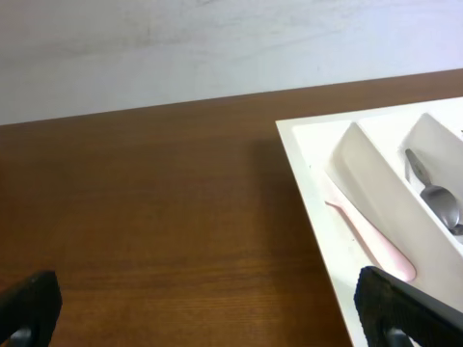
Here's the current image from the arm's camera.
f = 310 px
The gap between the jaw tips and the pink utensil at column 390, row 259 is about 23.8 cm.
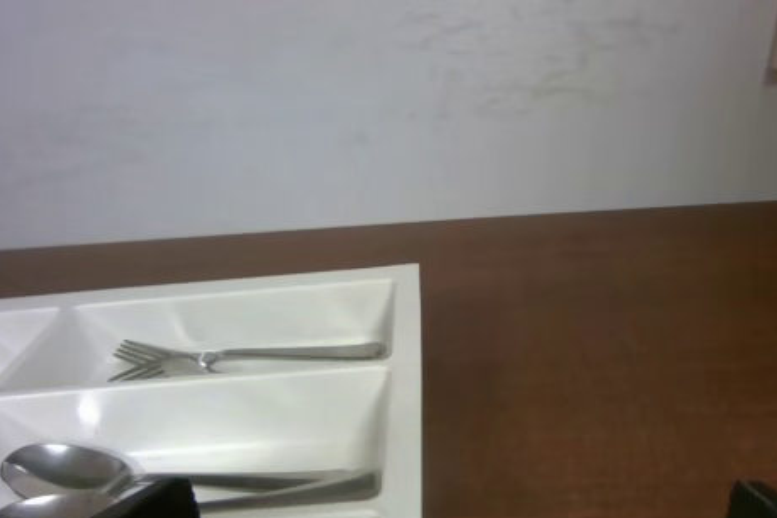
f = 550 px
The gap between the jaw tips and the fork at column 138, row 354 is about 39.3 cm.
